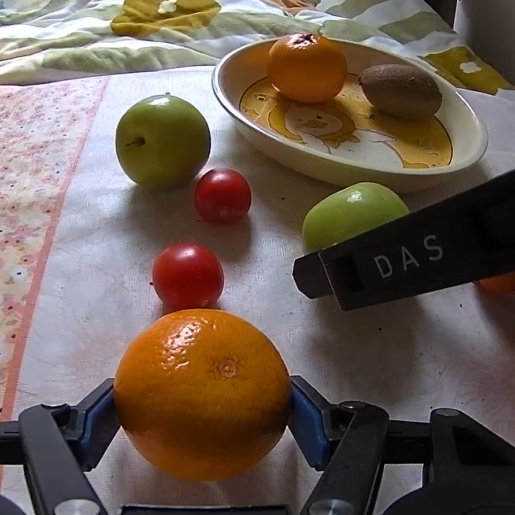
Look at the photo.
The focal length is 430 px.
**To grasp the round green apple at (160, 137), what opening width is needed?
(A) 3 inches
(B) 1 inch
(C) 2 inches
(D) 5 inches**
(C)

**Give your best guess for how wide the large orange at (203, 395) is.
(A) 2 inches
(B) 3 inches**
(A)

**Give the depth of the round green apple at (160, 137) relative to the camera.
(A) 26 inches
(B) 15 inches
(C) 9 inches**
(C)

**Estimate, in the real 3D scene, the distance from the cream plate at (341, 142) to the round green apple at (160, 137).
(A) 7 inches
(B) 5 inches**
(B)

